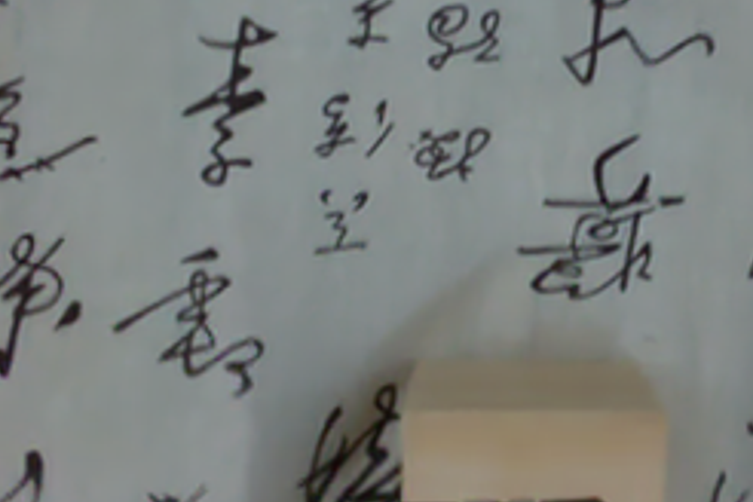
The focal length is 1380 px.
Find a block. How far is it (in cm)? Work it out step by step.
Location: (543, 430)
Endpoints: (402, 432), (664, 447)
Span in the image = sqrt((664 - 402)**2 + (447 - 432)**2) = 262 px
True span ~ 6.1 cm
Depth = focal length * true span / span in the image = 1380 * 6.1 / 262 = 32.1 cm
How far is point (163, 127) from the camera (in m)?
0.366
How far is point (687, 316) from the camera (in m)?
0.369
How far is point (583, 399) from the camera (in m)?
0.328
